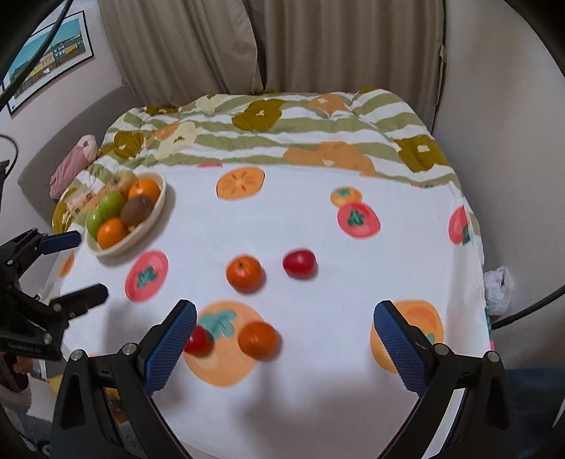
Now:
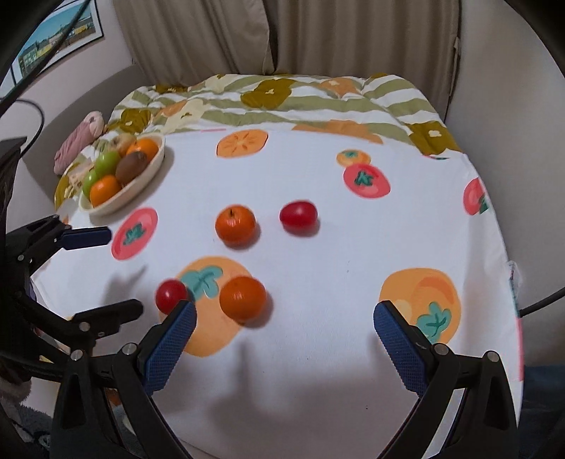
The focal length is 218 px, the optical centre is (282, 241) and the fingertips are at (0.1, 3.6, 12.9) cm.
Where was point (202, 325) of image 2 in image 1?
[223, 360]
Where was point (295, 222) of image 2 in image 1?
[297, 269]
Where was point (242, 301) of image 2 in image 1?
[257, 343]
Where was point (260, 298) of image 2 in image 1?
[272, 340]
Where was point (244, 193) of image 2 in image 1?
[249, 239]
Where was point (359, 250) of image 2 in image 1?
[353, 289]
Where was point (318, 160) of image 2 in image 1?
[313, 200]
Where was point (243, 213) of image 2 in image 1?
[251, 263]
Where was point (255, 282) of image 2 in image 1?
[267, 326]
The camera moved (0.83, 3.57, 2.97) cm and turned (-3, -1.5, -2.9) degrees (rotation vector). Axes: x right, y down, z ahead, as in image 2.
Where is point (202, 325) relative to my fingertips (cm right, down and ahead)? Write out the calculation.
Match in image 1: (223, 360)
Lens distortion: too large to triangulate
Estimated depth ≈ 17.0 cm
Right of the camera ≈ -6.9 cm
Down from the camera ≈ 7.2 cm
From the fingertips = (right, down, depth) - fingertips = (-6.9, 7.2, 17.0) - (0.1, 3.6, 12.9) = (-7.0, 3.6, 4.1) cm
Between the fingers? no
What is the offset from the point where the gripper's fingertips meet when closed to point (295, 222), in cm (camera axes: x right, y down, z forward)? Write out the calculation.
Match in image 1: (297, 269)
Lens distortion: small
With the camera's turn undone = (297, 269) rotated by (3, 1.5, 2.9) degrees = (302, 258)
Shift in y = 258 - 222 = 36 px
Pixels from centre = 258 - 241 = 17 px
Depth = (focal length × move down - pixels from centre × move ahead) / shift = (218 × 3.57 - 17 × 2.97) / 36 = (778.26 - 50.49) / 36 = 727.77 / 36 = 20.2 cm
Right of the camera = (x - centre x) × depth / focal length = (295 - 282) × 20.2 / 218 = 1.2 cm
Down from the camera = (y - centre y) × depth / focal length = (222 - 241) × 20.2 / 218 = -1.8 cm
From the fingertips = (right, down, depth) - fingertips = (1.2, -1.8, 20.2) - (0.1, 3.6, 12.9) = (1.1, -5.4, 7.3) cm
Between the fingers? no
